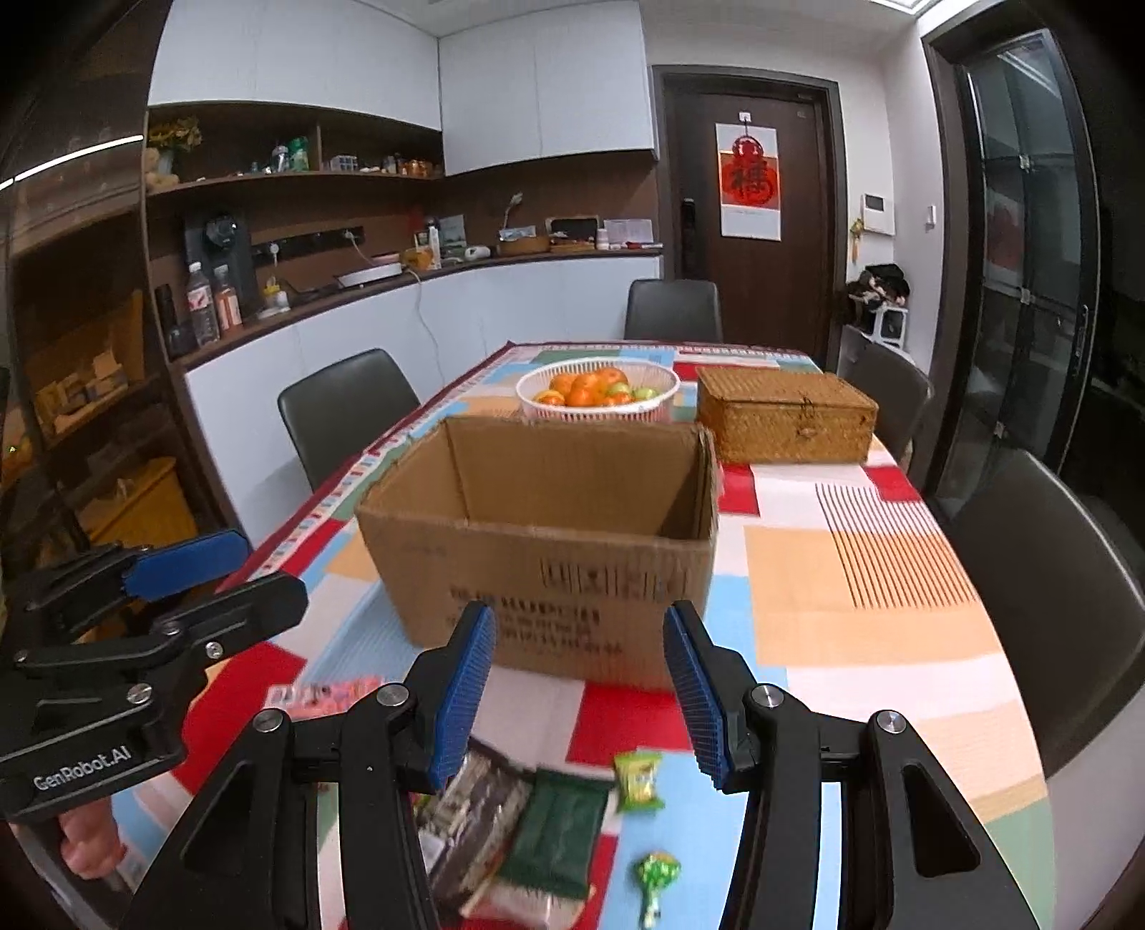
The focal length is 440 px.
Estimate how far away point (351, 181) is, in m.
1.32
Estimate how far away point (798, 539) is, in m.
0.44
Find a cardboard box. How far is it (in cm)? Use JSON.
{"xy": [544, 544], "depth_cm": 23.5}
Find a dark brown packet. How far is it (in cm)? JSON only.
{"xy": [473, 816], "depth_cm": 20.5}
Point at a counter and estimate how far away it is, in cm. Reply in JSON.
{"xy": [525, 261], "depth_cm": 187.0}
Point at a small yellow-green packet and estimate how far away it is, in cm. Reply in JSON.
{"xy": [637, 780], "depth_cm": 23.1}
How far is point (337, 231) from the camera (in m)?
1.46
